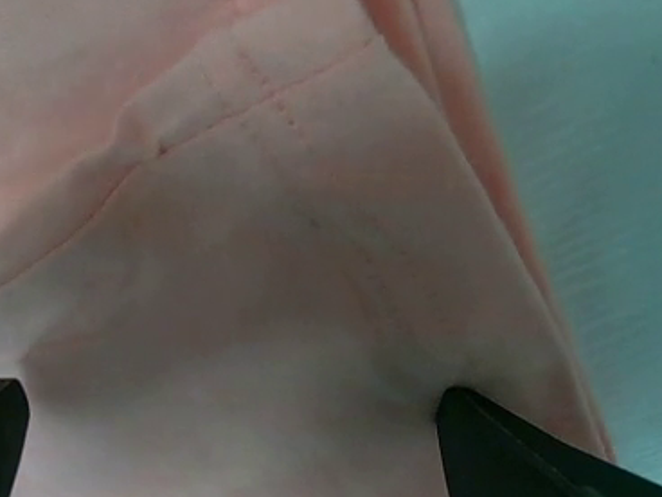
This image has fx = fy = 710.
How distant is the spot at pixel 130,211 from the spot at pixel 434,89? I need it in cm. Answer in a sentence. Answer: The direct distance between the spot at pixel 434,89 and the spot at pixel 130,211 works out to 5.8cm.
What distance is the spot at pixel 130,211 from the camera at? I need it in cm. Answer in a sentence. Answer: The spot at pixel 130,211 has a depth from the camera of 13.0cm.
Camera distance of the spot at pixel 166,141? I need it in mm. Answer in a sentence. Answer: The camera sees the spot at pixel 166,141 at a depth of 123mm.
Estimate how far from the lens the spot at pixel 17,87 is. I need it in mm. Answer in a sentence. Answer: The spot at pixel 17,87 has a depth from the camera of 119mm.
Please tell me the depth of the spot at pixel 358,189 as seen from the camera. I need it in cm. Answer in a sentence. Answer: Seen from the camera, the spot at pixel 358,189 lies at a depth of 12.6cm.
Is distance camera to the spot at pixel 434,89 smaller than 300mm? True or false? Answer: True.
